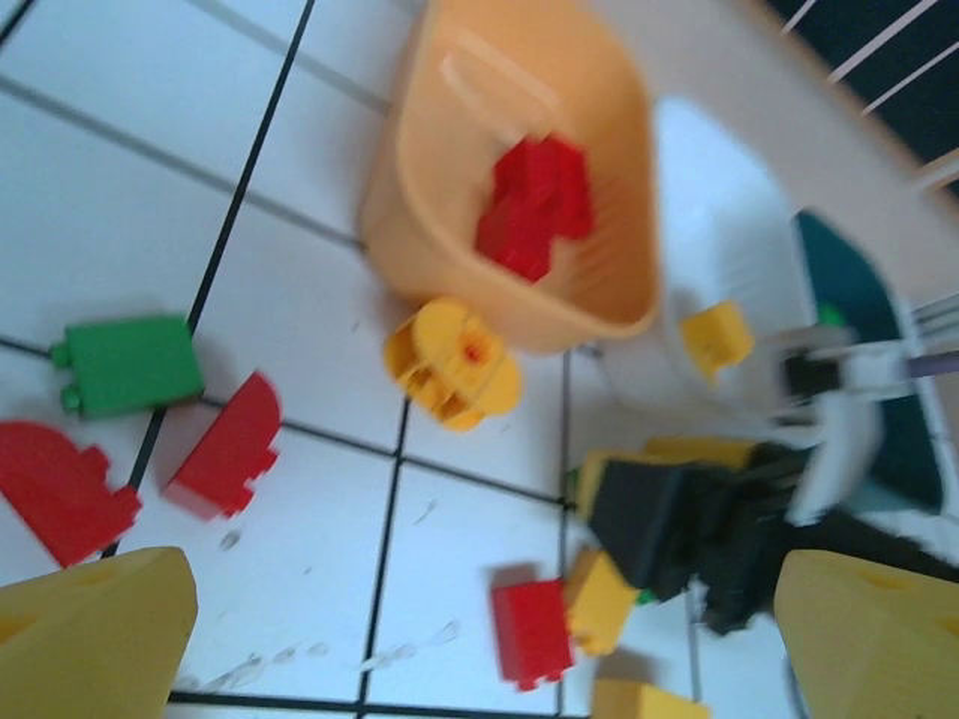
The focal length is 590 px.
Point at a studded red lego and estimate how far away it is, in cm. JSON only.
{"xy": [528, 610], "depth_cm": 26.4}
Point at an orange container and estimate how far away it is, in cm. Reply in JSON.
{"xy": [498, 71], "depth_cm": 40.8}
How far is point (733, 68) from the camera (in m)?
0.510
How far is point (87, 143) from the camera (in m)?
0.238
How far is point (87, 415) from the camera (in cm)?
19.6
